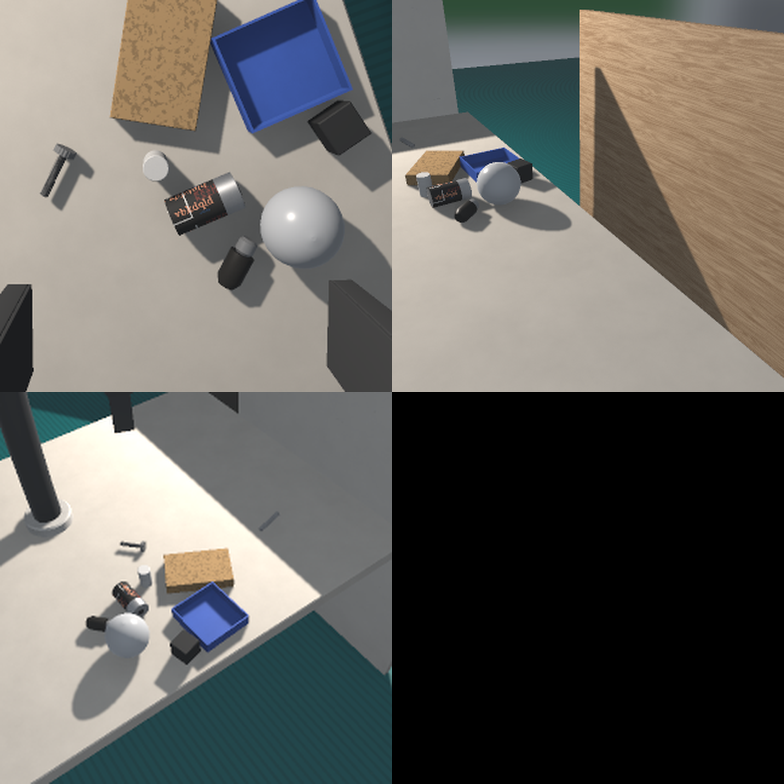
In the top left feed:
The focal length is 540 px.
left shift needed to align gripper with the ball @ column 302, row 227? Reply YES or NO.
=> NO
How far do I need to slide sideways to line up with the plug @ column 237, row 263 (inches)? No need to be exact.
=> 3 in to the right
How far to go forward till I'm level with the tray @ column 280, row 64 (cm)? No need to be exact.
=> 32 cm
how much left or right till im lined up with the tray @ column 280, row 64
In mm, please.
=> 115 mm to the right
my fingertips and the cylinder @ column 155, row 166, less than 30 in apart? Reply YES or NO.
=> YES
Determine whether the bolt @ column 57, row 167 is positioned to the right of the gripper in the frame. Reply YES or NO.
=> NO
